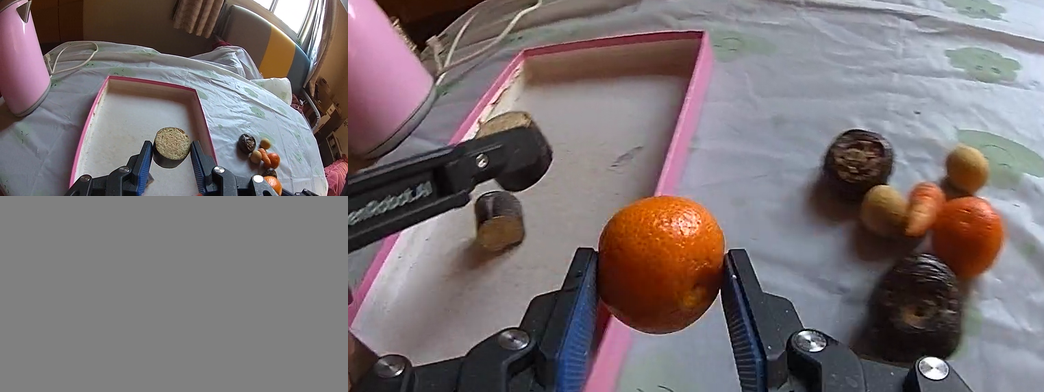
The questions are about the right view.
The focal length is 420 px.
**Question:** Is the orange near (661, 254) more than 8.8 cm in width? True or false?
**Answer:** False.

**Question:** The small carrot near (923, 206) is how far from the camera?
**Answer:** 17.6 cm.

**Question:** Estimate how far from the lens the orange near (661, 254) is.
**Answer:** 10.9 cm.

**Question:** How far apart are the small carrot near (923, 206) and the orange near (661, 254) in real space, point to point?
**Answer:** 14.5 cm.

